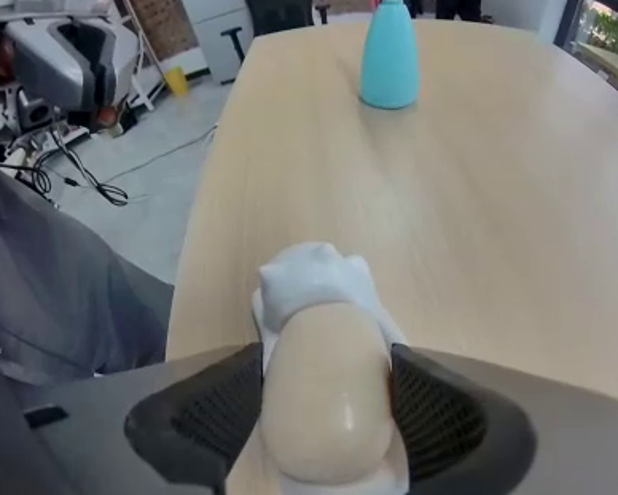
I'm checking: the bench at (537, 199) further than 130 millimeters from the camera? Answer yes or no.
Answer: yes
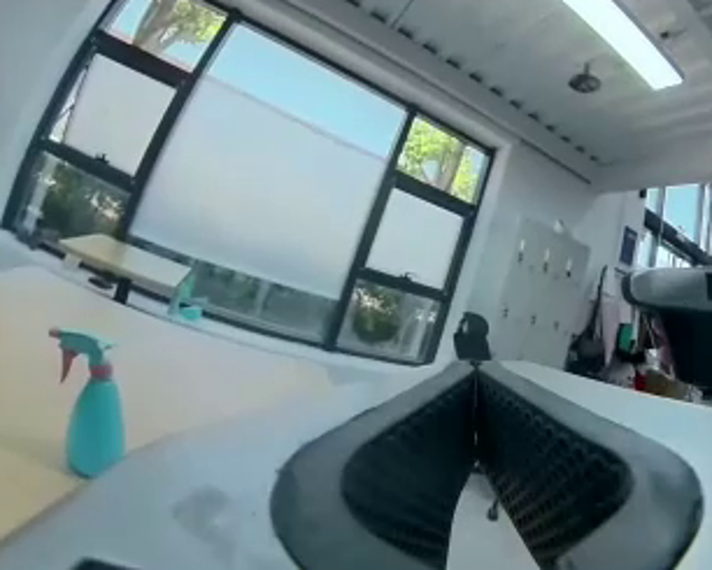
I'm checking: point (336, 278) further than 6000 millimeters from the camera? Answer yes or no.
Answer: no
